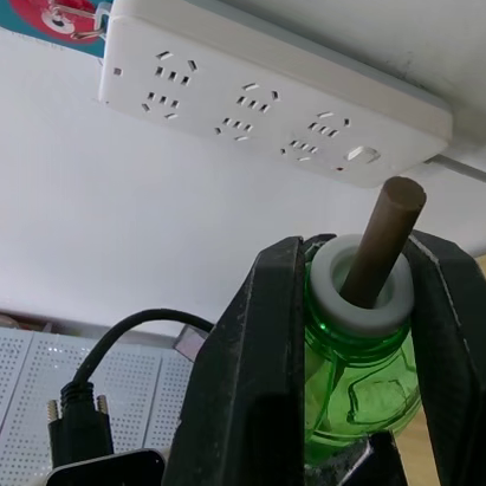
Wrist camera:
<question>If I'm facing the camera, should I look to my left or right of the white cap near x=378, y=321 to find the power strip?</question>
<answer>right</answer>
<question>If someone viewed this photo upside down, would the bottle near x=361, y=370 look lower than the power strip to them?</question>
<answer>no</answer>
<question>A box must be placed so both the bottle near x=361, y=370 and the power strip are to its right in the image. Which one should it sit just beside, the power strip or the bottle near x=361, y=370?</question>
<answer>the power strip</answer>
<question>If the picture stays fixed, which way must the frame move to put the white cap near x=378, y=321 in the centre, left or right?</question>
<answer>right</answer>
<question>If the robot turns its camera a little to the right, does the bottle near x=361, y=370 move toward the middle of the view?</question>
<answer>yes</answer>
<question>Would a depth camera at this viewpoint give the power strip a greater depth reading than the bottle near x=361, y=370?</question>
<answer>yes</answer>
